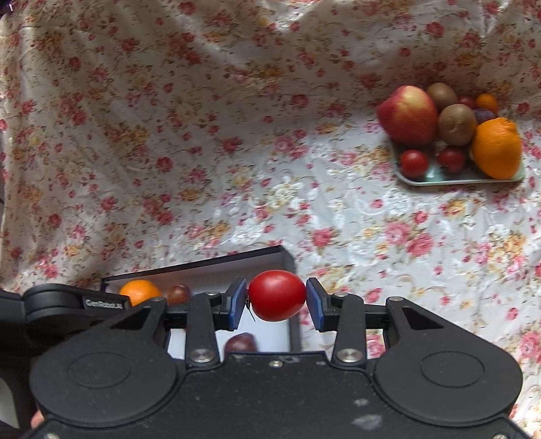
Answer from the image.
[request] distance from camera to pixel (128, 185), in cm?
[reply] 35.8 centimeters.
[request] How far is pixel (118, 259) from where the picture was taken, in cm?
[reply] 37.2 centimeters.
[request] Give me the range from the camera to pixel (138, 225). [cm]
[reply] 37.8 centimeters.
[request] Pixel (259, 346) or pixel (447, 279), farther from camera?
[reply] Pixel (259, 346).
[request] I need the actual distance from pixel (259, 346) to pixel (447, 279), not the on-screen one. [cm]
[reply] 19.9 centimeters.
